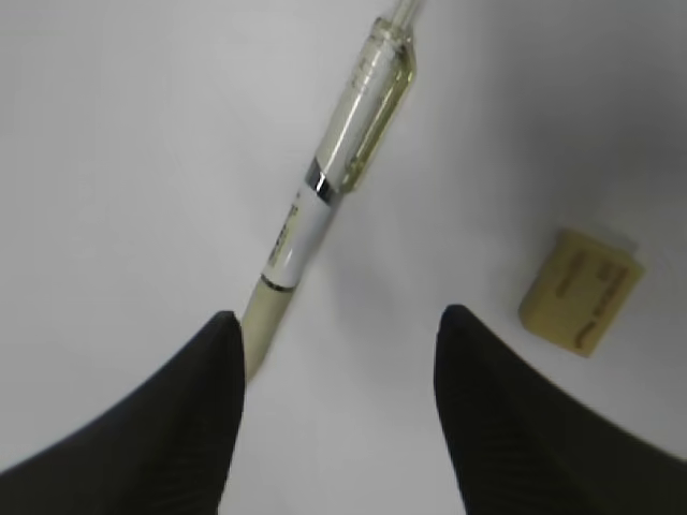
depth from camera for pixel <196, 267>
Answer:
17.1 cm
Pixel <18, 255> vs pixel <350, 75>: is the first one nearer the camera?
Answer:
nope
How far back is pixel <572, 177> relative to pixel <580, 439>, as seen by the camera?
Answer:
8.1 cm
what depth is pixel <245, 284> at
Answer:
17.1 cm
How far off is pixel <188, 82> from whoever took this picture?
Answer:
15.4 cm
